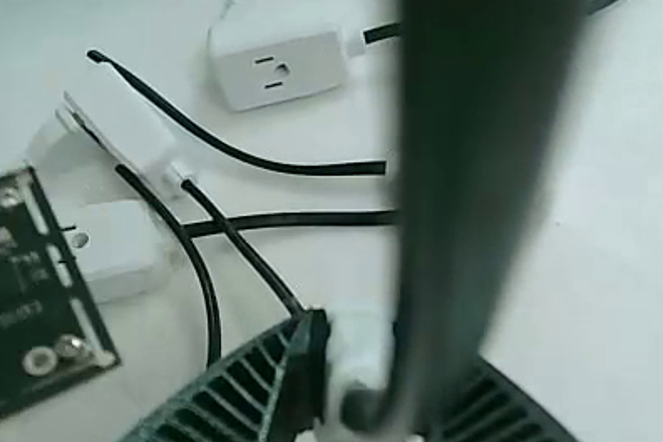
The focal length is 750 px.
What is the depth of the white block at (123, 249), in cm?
24.7
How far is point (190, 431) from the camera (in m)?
0.096
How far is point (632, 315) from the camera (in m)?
0.235
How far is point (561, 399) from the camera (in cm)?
22.6
